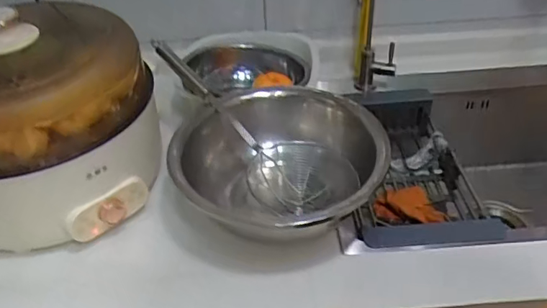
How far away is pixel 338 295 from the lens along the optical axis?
63.4cm

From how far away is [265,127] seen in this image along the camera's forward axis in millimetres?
800

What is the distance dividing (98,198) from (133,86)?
6.58 inches

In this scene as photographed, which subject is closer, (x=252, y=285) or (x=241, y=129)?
(x=252, y=285)

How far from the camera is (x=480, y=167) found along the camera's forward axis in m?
1.09

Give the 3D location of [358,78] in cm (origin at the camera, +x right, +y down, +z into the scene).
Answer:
(16.0, -14.3, 98.6)

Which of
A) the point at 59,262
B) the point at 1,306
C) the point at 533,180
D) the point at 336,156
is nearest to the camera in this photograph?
the point at 1,306

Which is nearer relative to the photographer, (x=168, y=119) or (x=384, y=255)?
(x=384, y=255)

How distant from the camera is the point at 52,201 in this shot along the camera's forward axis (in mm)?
642

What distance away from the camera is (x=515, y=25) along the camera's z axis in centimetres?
97.0

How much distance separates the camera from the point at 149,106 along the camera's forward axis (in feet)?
2.57

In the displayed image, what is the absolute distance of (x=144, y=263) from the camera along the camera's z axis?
659 mm

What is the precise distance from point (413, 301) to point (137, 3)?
1.07 m

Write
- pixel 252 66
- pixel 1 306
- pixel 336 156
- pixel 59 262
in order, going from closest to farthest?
pixel 1 306 < pixel 59 262 < pixel 336 156 < pixel 252 66

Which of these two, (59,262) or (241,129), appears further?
(241,129)

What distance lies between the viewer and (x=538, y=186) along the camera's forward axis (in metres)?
1.11

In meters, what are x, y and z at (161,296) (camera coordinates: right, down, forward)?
(-0.132, 0.168, 0.616)

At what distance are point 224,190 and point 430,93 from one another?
0.47 metres

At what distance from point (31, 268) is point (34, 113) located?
0.19 meters

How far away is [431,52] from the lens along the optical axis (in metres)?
0.99

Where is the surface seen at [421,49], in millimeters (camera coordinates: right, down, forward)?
(280, -198, 989)

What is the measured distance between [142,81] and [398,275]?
445 mm

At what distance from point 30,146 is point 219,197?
244 mm
